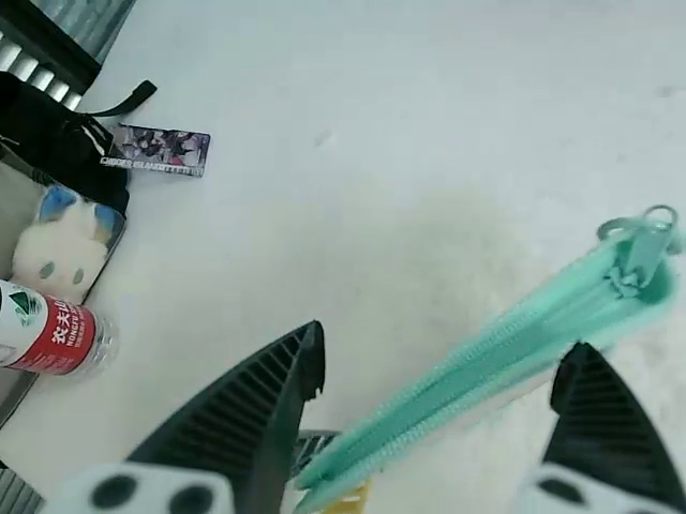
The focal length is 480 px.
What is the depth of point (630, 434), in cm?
8.8
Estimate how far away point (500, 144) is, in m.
0.402
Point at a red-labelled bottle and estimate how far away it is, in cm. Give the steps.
Pixel: (48, 328)
Edges: (46, 374), (59, 300)
Size in the image = √((59 − 46)² + (374 − 300)²) = 75 px
Actual size ≈ 6.4 cm
Distance = focal length × actual size / size in the image = 480 × 6.4 / 75 = 41.0 cm
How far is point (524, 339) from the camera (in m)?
0.158
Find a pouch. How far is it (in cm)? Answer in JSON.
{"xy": [504, 349], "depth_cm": 15.7}
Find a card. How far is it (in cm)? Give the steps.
Pixel: (155, 149)
Edges: (114, 144), (207, 155)
Size in the image = √((207 − 114)² + (155 − 144)²) = 94 px
Actual size ≈ 9.5 cm
Distance = focal length × actual size / size in the image = 480 × 9.5 / 94 = 48.5 cm
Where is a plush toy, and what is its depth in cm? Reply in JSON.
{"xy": [59, 243], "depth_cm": 44.8}
